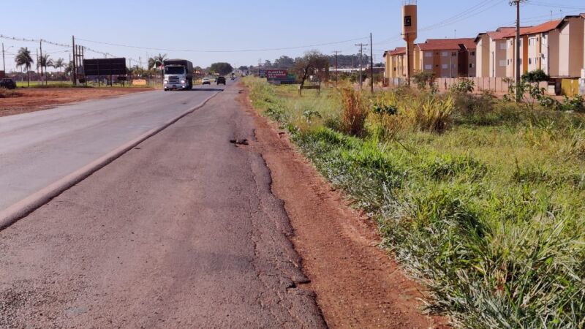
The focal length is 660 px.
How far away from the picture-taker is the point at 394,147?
13.1 metres

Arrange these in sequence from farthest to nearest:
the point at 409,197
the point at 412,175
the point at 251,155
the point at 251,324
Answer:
the point at 251,155 > the point at 412,175 > the point at 409,197 > the point at 251,324

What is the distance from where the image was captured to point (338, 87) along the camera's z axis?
1675cm

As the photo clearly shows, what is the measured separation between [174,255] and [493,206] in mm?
3265

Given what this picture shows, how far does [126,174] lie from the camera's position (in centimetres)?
1112

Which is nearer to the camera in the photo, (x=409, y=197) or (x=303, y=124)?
(x=409, y=197)

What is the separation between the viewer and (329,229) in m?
7.63

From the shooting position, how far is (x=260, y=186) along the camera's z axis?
1034 centimetres

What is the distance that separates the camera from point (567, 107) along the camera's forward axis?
68.3 ft

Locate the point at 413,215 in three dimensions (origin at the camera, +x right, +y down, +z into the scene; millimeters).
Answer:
(1220, 513, 6633)

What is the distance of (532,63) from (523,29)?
6.13 metres

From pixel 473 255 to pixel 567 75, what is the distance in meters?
60.6

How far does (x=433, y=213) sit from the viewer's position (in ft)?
21.2

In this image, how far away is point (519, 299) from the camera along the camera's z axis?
4.41m

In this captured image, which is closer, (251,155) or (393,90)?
(251,155)

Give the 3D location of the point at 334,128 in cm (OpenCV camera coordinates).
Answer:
(109, -94, 1703)

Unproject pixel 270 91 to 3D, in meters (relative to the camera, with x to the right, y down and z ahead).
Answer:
(-1.94, -6.41, 57.34)

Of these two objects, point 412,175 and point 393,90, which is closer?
point 412,175

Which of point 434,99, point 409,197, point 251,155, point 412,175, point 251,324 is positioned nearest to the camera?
point 251,324

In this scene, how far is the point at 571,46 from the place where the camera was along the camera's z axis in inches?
2362

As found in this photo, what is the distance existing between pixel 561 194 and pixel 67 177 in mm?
7423

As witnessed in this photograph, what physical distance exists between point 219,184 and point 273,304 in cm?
535

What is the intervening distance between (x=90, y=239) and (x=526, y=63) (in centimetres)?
7210
